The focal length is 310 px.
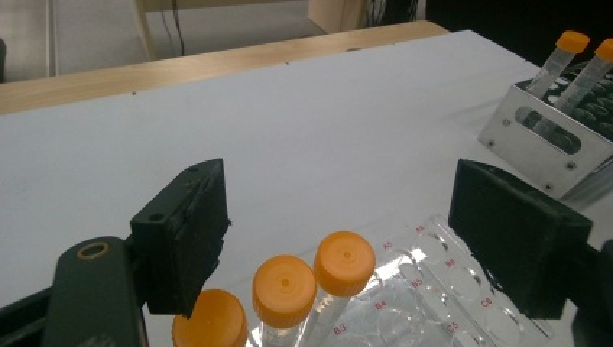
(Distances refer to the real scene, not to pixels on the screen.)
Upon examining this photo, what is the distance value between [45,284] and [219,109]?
0.22 metres

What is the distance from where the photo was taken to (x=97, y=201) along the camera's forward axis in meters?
0.26

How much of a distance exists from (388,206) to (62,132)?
1.050 feet

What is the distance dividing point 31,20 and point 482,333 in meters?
2.65

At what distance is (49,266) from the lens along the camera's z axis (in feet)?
0.71

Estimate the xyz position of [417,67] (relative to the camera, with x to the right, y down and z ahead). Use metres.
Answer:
(0.168, -0.162, 0.476)

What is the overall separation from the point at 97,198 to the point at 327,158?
0.21m

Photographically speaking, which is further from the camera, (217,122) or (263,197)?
(217,122)

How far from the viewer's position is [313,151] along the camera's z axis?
1.061ft

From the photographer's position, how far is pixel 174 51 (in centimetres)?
152.8

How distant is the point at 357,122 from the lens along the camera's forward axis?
0.36 meters

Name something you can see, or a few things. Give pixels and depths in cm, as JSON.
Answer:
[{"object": "caps", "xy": [284, 289], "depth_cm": 9.8}]

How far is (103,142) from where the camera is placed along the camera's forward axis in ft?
0.99

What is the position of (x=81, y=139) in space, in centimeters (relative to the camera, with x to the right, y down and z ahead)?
(-21.7, -3.3, 30.1)

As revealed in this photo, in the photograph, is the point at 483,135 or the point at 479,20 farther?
the point at 479,20

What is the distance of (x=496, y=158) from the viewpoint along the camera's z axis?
1.133 ft

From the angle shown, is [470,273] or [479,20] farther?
[479,20]

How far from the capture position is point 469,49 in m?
0.54
